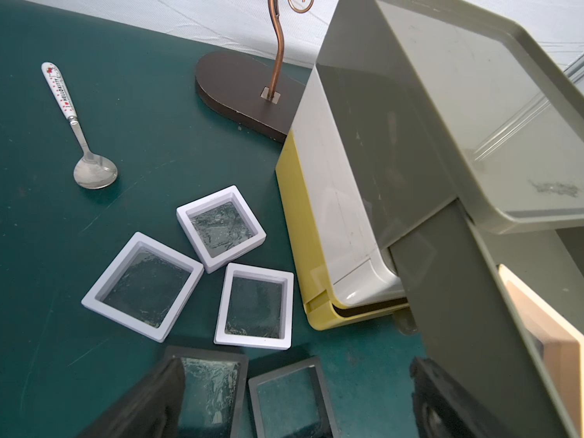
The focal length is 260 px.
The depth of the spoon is 25.6 cm.
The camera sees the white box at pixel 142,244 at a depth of 24.1 cm.
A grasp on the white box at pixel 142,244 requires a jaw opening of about 7.1 cm.
